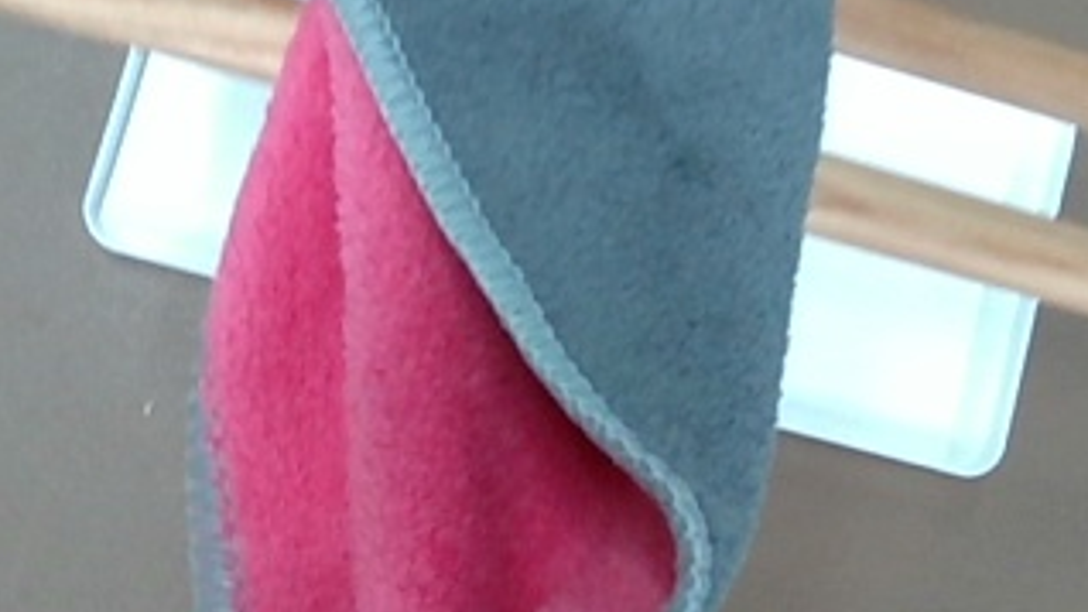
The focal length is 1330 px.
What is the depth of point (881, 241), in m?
0.220
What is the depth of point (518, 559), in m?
0.157
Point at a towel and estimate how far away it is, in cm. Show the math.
Pixel: (494, 333)
Endpoints: (225, 266), (793, 269)
Apparent size = √((793 - 225)² + (269 - 266)²) = 568 px
True size ≈ 7.2 cm
Depth = focal length × true size / apparent size = 1330 × 7.2 / 568 = 16.9 cm
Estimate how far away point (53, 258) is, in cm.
31.8
